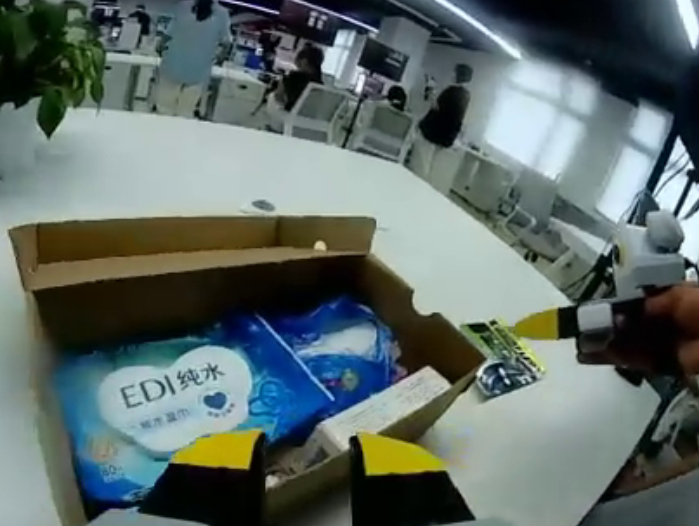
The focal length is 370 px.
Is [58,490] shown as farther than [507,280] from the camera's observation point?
No

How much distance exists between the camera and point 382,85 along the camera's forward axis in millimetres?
3494

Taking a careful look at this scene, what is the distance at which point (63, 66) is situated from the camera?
1.171 feet

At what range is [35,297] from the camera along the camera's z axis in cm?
15.6

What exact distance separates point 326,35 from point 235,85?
0.966m

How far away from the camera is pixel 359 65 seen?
3.191 metres

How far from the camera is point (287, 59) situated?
2753 mm

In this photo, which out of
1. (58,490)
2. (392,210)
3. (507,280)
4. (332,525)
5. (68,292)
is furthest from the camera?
(392,210)

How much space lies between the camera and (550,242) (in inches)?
105.03

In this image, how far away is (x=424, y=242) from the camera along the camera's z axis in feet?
2.332

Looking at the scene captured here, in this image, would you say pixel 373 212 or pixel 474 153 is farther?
pixel 474 153

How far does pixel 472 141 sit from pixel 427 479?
210.95 inches

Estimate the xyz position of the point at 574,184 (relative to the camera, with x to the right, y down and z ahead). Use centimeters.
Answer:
(283.7, -95.6, 386.7)

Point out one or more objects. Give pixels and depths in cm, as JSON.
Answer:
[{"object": "open cardboard shoe box", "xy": [406, 316], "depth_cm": 32.4}, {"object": "pouch", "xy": [502, 355], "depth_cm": 45.2}, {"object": "small white carton", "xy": [384, 408], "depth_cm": 22.4}]

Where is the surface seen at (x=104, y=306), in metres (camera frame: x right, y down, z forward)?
(-0.158, 0.029, 0.198)

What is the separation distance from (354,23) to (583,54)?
12.079 ft

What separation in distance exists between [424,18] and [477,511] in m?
5.887

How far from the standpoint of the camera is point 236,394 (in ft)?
0.744
